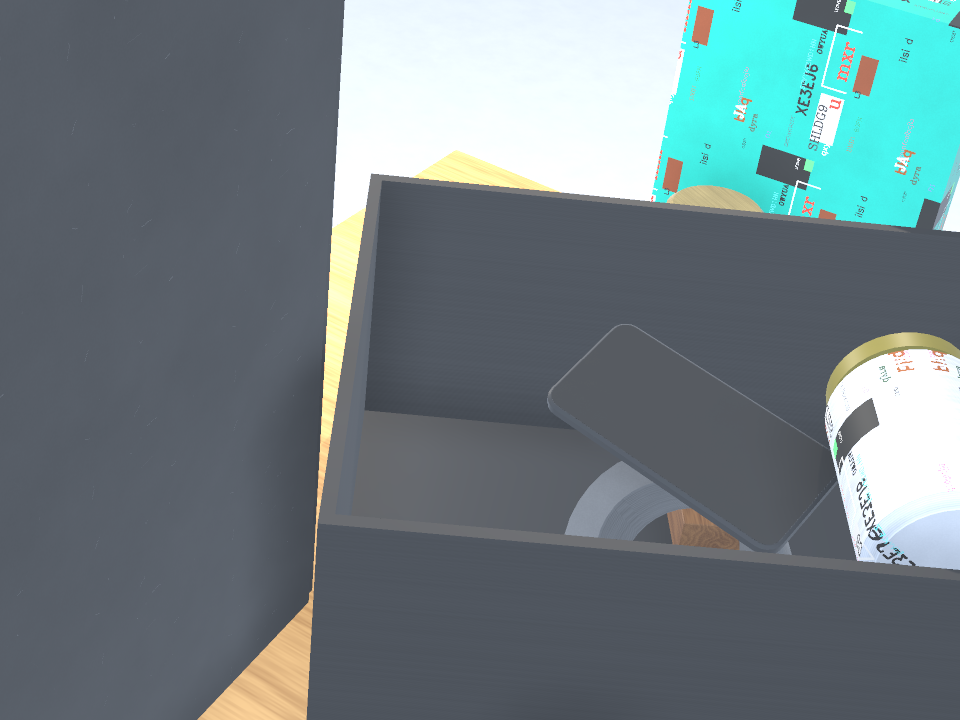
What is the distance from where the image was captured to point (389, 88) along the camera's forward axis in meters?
3.446

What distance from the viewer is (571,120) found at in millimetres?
3412

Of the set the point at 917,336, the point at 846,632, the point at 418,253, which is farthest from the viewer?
the point at 418,253

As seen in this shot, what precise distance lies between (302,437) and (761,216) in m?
0.309

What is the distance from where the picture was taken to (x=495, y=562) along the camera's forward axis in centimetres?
65.5

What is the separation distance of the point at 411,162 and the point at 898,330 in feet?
7.589

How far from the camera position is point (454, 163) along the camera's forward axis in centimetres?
125.9

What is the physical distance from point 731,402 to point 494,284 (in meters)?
0.179

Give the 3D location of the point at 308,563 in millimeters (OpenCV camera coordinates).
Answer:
(-91, 108, 822)

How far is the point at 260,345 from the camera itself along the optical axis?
0.685 meters

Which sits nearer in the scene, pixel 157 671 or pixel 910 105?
pixel 157 671

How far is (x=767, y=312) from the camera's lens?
930 mm

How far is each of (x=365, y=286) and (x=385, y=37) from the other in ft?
9.732

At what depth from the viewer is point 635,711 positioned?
0.707 metres

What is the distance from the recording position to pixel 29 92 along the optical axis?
19.16 inches

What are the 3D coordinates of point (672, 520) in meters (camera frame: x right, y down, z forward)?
(0.114, 0.095, 0.911)

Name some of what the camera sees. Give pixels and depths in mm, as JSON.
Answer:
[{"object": "jar", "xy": [899, 448], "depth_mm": 702}]

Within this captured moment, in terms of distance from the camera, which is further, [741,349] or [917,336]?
[741,349]
